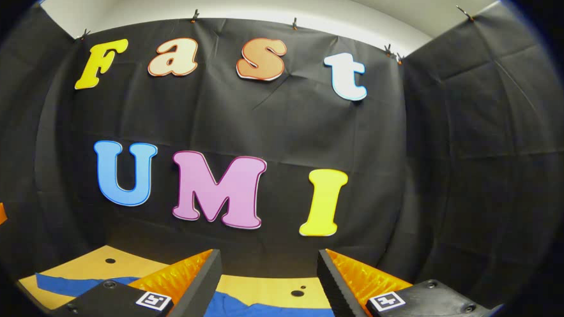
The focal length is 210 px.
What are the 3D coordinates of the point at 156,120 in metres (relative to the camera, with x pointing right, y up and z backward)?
(-0.489, 0.171, -0.687)

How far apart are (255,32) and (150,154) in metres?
0.736

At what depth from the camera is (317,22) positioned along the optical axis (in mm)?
796

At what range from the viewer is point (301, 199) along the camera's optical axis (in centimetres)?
77.0

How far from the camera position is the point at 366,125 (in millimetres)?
802

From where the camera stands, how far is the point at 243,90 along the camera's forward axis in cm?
73.1

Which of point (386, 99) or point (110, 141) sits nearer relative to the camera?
point (110, 141)

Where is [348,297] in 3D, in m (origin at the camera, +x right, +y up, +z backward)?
(0.033, -0.073, -0.071)

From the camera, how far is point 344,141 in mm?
791

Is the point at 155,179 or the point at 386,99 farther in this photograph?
the point at 386,99

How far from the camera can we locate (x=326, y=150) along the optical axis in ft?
2.566

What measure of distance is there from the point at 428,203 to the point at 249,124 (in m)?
0.817

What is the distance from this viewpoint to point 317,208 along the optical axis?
2.553 ft

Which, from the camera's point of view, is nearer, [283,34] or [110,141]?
[110,141]

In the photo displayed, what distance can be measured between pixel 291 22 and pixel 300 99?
48.2 centimetres

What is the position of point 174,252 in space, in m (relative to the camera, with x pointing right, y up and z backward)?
(-0.464, -0.469, -0.722)

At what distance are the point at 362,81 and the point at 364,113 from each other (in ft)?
0.562

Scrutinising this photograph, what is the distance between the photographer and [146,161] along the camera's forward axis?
689 mm

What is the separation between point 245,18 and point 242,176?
830 millimetres

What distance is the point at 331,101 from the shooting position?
2.550 feet

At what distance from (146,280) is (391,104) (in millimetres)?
1013
